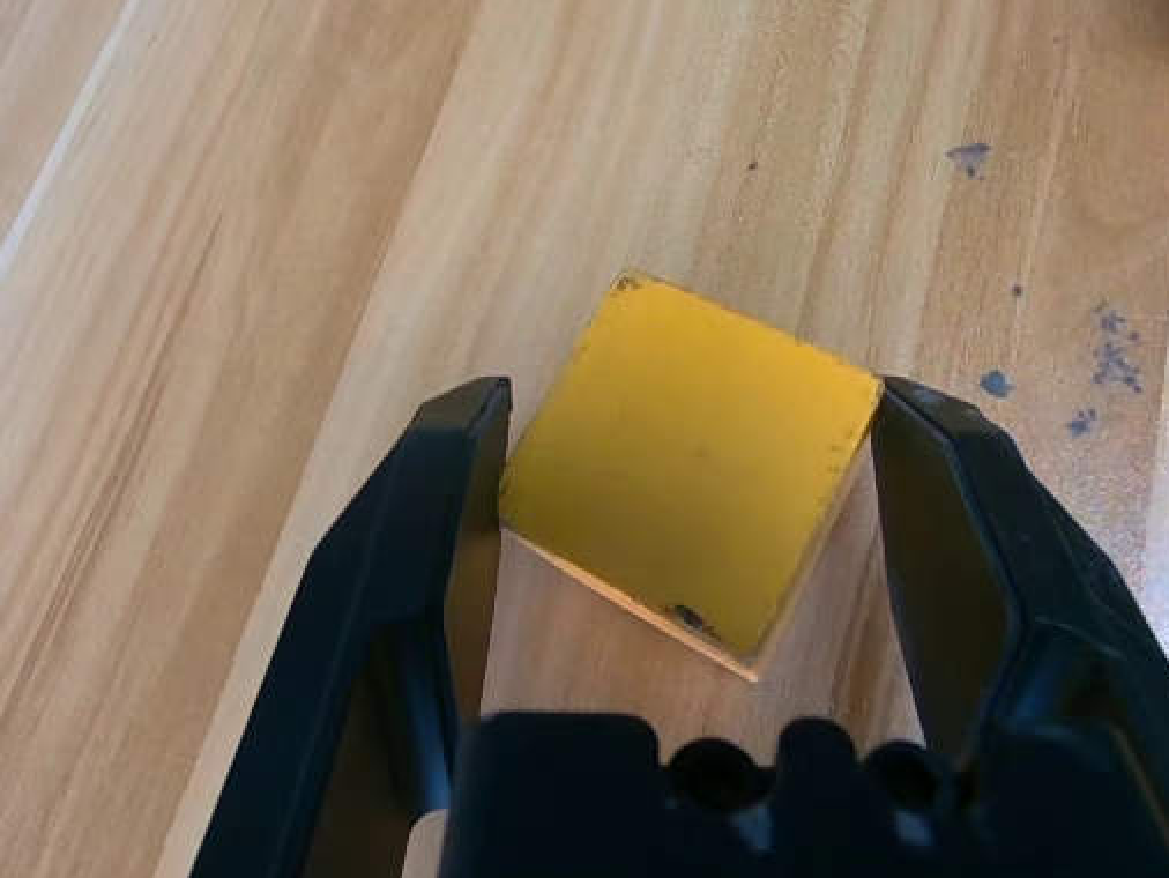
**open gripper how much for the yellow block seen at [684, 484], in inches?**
Somewhere near 1.6 inches.

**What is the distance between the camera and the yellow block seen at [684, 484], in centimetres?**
It's roughly 11.5 centimetres from the lens.

